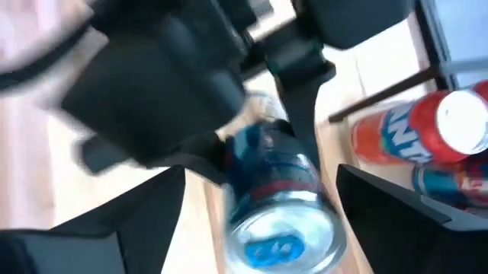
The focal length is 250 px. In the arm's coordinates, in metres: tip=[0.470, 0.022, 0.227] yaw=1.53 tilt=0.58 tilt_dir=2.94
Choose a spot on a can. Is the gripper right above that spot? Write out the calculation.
Can: pixel (278, 205)
Where the gripper would land: (265, 176)
Error right in the image ≈ 0.003 m
Error up in the image ≈ -0.012 m
Image right, in the arm's axes = (cos(yaw), sin(yaw)) = (cos(1.53), sin(1.53)) = (0.041, 0.999)
Image up, in the arm's axes = (-sin(yaw), cos(yaw)) = (-0.999, 0.041)
Move = error right × image right + error up × image up = 0.003 × (0.041, 0.999) + (-0.012) × (-0.999, 0.041) = (0.012, 0.003) m
Target = tip + move = (0.470, 0.022) + (0.012, 0.003) = (0.482, 0.025) m
Length of the move = √(0.012² + 0.003²) = 0.012 m
Lined up (within 0.02 m)? 0.012 < 0.02, so yes
